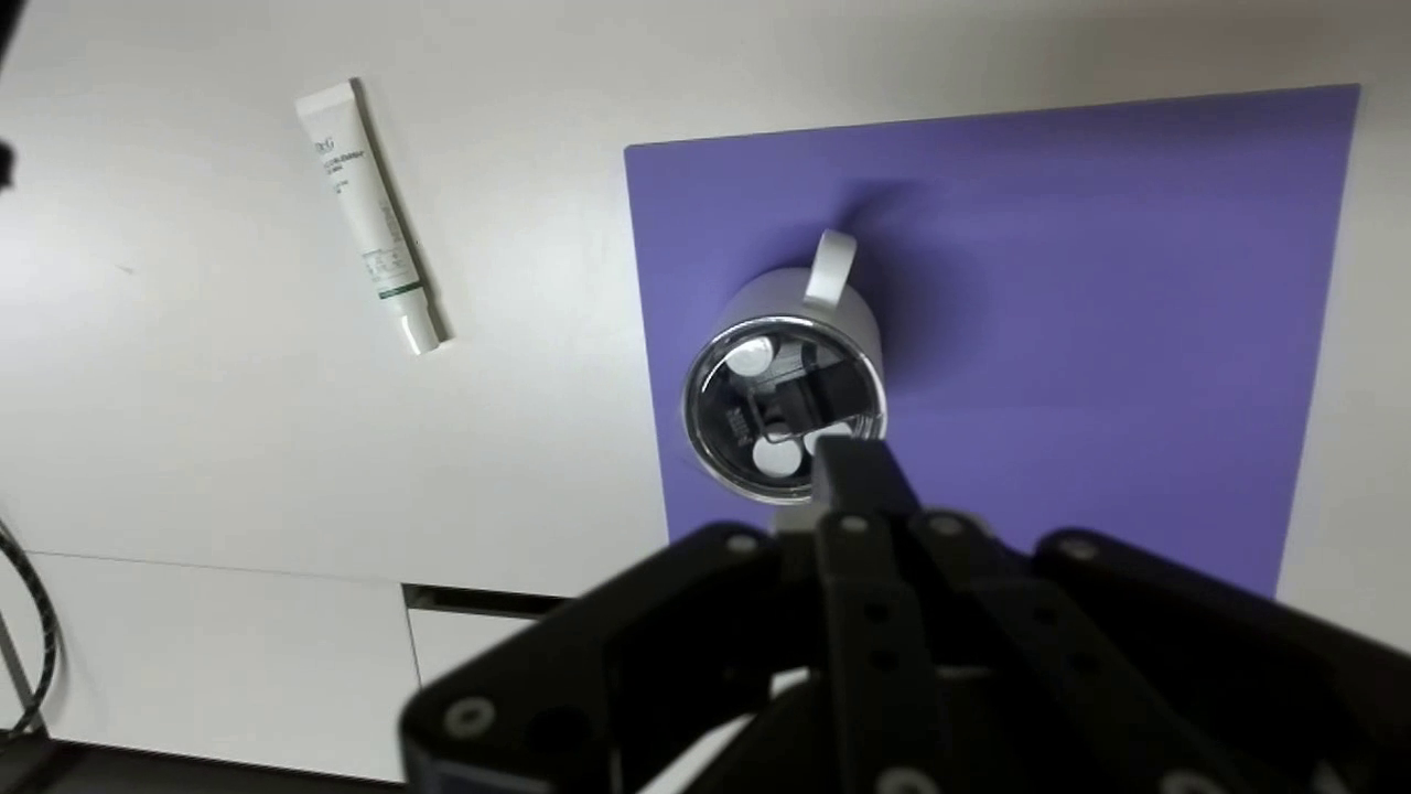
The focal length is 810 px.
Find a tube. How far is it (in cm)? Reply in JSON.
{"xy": [325, 108], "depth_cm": 41.4}
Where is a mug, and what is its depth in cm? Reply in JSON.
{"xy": [786, 387], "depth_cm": 33.6}
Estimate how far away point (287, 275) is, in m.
0.461
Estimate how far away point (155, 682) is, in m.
0.599
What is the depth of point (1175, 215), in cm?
37.1
